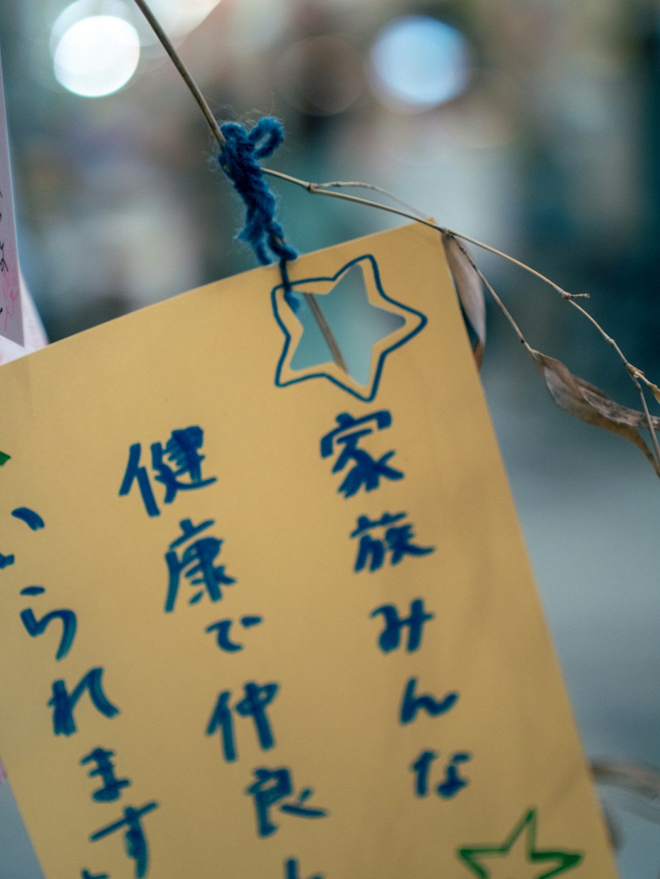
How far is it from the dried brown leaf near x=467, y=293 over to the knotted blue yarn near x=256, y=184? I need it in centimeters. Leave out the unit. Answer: 2.9
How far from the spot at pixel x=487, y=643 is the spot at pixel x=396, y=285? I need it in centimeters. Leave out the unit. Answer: 4.5
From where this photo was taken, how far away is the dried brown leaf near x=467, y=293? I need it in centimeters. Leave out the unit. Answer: 12.9
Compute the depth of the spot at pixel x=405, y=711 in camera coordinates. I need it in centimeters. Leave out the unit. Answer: 12.9
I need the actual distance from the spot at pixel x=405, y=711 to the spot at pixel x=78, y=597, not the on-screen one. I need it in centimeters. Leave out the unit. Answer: 4.3
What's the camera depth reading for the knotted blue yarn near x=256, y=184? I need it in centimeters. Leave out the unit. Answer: 12.7
